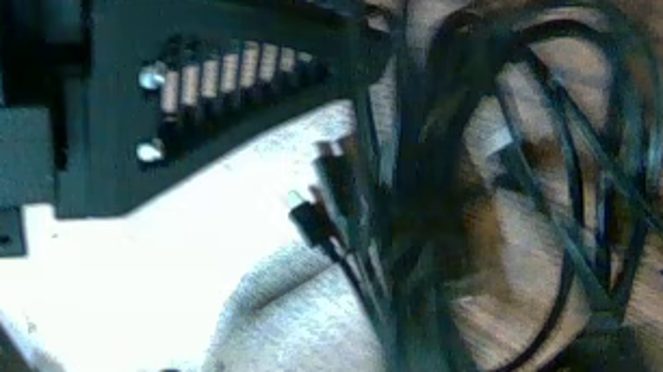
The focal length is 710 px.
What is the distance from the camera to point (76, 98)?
0.14m

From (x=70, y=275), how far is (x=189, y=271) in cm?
14.3

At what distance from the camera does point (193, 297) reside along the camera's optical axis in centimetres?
33.8

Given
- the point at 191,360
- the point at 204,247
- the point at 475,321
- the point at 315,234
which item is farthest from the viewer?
the point at 191,360

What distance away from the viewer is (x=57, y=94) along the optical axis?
0.451 feet

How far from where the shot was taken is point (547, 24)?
0.639 feet

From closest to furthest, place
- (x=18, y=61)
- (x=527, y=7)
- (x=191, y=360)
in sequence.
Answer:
(x=18, y=61) → (x=527, y=7) → (x=191, y=360)

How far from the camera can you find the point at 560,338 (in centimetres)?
20.9

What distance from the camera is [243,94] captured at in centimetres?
17.5

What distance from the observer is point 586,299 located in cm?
19.7

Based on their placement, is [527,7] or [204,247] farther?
[204,247]

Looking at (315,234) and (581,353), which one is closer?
(581,353)

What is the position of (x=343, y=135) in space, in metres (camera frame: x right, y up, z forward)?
(0.003, 0.018, 0.252)

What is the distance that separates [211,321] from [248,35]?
8.09 inches

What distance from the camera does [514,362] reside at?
0.22m

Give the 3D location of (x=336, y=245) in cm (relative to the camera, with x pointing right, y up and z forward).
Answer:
(0.1, -2.1, 26.0)

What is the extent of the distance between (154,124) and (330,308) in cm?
13.6

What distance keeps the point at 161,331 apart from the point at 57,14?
0.26 metres

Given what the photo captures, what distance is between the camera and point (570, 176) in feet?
0.64

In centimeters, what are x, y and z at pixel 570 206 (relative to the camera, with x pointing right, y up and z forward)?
(6.2, -0.5, 19.9)

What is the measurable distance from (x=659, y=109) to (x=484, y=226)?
5.9 centimetres

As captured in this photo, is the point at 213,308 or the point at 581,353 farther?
the point at 213,308

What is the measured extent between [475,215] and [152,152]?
4.12 inches
